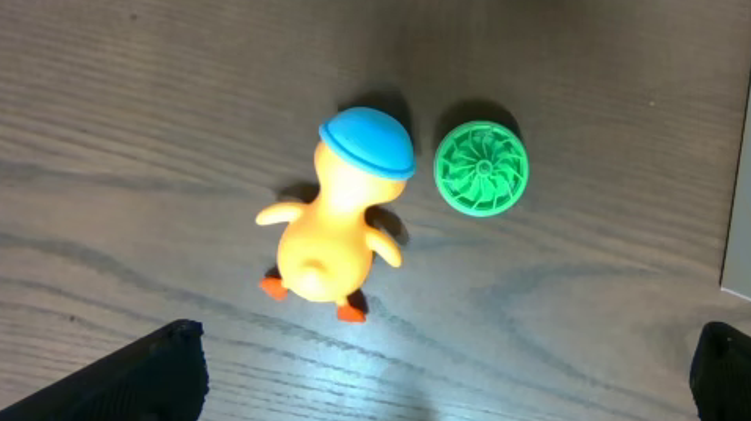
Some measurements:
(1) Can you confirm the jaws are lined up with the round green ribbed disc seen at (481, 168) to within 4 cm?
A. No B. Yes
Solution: A. No
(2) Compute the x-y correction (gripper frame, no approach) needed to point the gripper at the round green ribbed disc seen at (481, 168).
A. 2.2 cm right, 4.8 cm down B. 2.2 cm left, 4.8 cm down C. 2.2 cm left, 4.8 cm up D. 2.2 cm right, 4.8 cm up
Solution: A. 2.2 cm right, 4.8 cm down
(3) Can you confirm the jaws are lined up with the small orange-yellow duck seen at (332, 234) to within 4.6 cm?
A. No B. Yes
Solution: A. No
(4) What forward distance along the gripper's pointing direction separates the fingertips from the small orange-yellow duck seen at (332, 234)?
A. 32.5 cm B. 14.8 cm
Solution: B. 14.8 cm
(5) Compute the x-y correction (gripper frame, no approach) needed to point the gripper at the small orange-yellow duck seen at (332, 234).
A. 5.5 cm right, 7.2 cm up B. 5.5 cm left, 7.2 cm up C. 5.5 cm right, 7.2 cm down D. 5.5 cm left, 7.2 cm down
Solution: D. 5.5 cm left, 7.2 cm down
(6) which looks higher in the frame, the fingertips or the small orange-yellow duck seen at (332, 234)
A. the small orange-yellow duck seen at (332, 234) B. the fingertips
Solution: A. the small orange-yellow duck seen at (332, 234)
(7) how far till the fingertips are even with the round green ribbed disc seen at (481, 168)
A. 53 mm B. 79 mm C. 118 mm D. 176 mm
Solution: D. 176 mm
